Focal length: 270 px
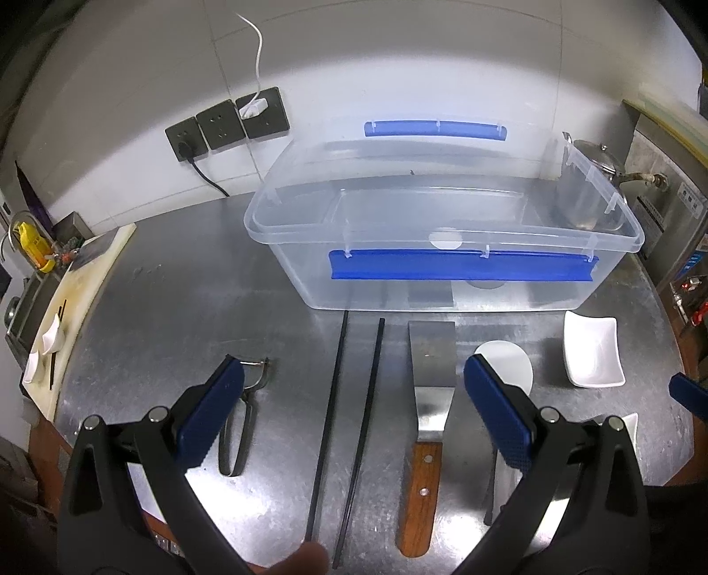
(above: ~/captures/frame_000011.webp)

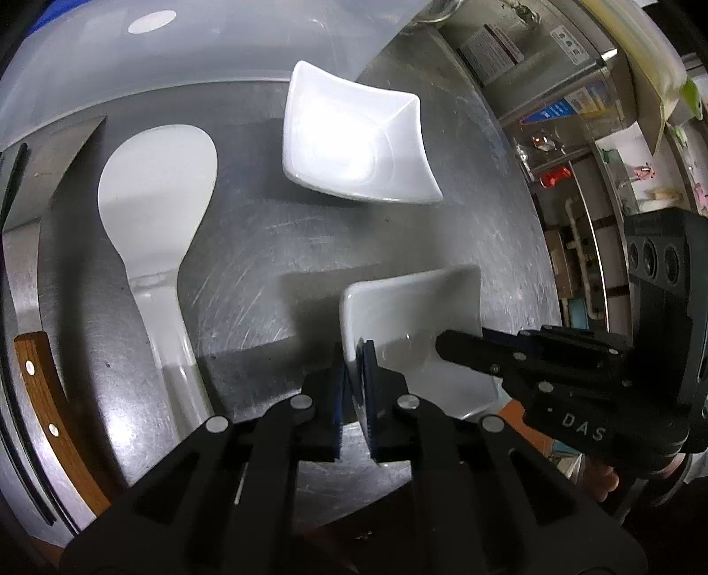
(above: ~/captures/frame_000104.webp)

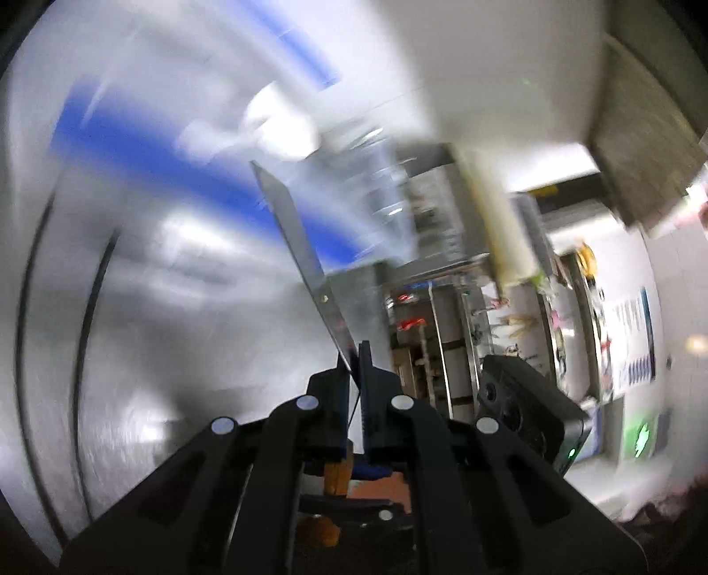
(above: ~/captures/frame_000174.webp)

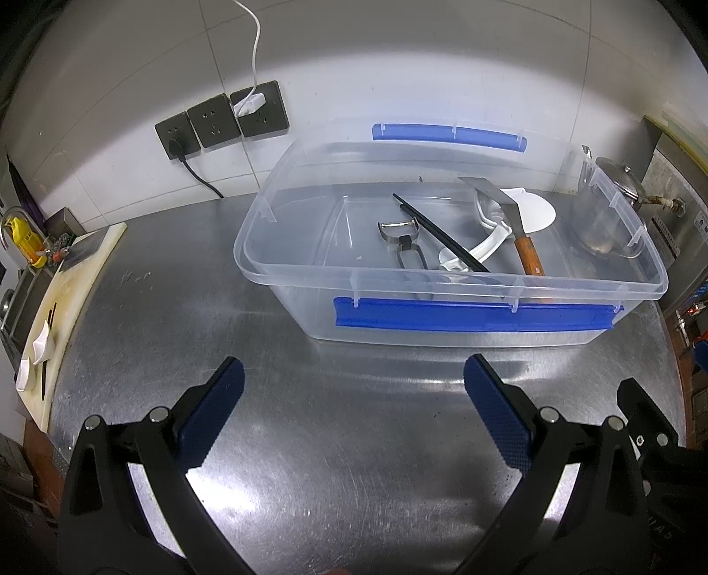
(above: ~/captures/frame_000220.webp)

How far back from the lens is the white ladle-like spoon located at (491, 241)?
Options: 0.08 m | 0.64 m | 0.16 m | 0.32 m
0.32 m
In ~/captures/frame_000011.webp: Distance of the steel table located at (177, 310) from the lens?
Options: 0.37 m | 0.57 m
0.37 m
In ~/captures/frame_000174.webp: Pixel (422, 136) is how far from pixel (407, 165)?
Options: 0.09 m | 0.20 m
0.09 m
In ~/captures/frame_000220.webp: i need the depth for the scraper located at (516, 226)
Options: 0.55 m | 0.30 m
0.30 m
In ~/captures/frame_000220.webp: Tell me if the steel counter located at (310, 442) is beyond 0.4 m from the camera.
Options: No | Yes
No
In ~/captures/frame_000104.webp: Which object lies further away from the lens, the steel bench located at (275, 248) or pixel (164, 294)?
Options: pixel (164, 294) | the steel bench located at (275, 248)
the steel bench located at (275, 248)
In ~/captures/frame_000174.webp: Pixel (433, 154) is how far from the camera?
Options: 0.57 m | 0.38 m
0.57 m
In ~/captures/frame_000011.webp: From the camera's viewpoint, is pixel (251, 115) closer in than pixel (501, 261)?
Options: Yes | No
No
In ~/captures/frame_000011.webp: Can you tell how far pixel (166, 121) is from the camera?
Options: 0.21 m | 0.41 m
0.41 m
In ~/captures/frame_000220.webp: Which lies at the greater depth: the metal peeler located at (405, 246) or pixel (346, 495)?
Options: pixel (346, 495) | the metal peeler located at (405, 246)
the metal peeler located at (405, 246)
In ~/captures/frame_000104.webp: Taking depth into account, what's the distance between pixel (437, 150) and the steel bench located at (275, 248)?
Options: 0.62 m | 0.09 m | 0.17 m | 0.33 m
0.17 m
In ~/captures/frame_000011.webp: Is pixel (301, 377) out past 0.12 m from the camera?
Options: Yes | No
Yes
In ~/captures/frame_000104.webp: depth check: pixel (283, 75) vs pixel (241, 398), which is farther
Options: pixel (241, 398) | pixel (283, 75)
pixel (283, 75)
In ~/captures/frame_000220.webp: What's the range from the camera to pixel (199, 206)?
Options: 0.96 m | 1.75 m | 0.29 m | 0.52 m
0.52 m
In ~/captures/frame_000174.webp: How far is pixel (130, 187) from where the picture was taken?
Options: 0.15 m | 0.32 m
0.15 m
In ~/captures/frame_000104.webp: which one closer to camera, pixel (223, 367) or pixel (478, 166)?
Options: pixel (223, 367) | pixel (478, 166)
pixel (223, 367)
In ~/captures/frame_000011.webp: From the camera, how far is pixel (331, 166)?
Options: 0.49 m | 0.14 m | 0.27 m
0.49 m
